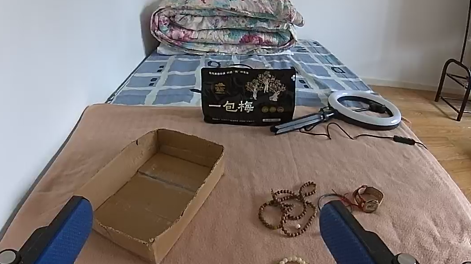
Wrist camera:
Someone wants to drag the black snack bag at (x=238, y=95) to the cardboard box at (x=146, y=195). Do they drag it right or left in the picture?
left
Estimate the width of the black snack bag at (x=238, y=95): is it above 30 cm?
no
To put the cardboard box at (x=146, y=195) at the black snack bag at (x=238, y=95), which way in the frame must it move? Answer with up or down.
up
